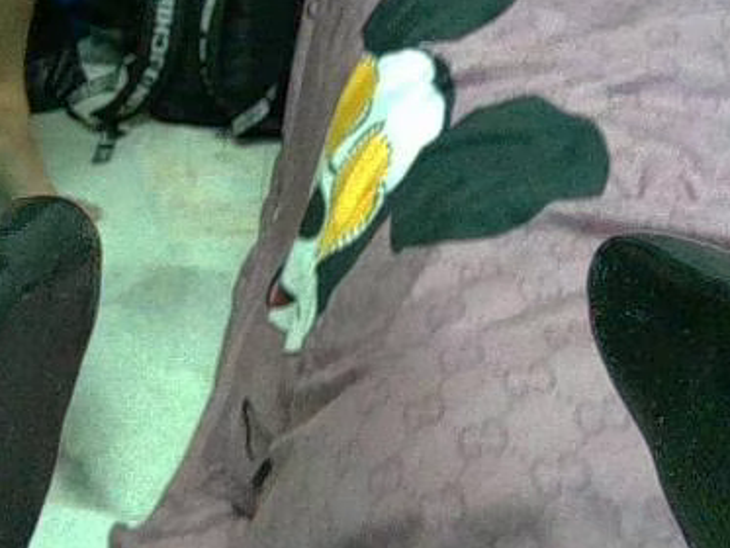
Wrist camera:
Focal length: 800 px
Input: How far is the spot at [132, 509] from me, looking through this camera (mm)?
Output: Around 706 mm.
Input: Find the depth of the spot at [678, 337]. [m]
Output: Looks like 0.088 m.
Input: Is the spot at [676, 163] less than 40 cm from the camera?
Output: yes
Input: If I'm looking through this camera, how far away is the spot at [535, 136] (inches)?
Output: Depth: 14.1 in.
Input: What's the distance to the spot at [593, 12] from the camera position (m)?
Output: I'd say 0.442 m.
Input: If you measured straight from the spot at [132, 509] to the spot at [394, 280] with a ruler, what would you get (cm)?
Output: roughly 47.8 cm
